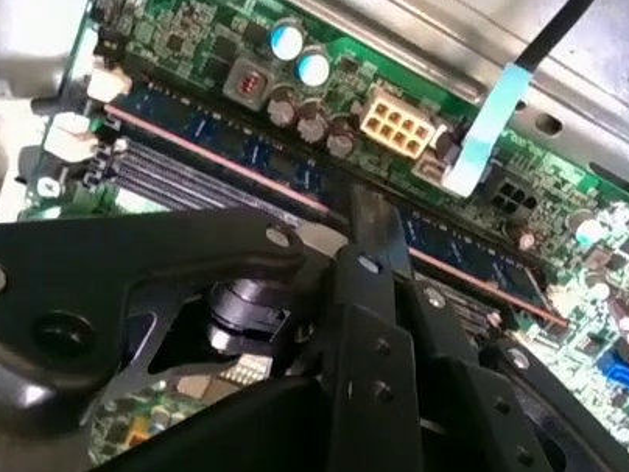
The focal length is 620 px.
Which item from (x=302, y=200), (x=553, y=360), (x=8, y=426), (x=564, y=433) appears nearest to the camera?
(x=8, y=426)

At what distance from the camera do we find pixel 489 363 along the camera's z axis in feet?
0.372

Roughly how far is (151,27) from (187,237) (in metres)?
0.086

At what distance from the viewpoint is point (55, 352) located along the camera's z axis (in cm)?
6.9

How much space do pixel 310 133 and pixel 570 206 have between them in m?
0.086

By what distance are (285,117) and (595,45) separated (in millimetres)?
95

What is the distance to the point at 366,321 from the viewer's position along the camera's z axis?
9.7 cm

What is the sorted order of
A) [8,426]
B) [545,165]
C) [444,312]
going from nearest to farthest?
1. [8,426]
2. [444,312]
3. [545,165]

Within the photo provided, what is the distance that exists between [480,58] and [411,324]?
96 millimetres

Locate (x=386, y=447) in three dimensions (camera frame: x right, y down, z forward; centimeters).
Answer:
(0.9, 2.5, 7.2)

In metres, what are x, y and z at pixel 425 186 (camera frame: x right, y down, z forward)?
(0.033, -0.015, 0.181)

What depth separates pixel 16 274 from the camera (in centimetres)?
7.5

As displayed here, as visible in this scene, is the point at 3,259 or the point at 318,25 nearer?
the point at 3,259

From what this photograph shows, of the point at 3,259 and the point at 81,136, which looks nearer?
the point at 3,259

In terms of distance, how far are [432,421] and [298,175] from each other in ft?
0.272

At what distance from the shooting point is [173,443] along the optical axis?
70 mm

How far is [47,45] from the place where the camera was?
0.173 meters

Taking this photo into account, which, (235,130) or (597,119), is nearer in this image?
(235,130)

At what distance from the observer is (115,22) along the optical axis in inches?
6.32

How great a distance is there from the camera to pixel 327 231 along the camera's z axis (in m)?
0.136

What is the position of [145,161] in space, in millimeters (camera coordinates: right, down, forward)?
(-47, -21, 175)

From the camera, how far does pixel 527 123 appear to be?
183 millimetres
